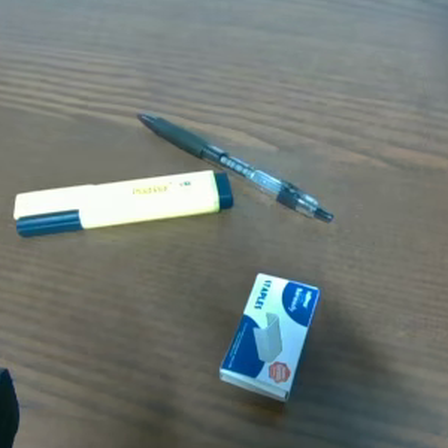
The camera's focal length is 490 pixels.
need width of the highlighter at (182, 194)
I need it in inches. I'd say 0.9 inches.
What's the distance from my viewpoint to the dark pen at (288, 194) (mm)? Approximately 279 millimeters.
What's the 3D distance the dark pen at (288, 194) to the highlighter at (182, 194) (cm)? ~6.1 centimeters
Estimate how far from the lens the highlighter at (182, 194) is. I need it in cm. Its depth is about 26.7 centimeters.
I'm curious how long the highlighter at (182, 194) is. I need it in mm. Around 116 millimeters long.
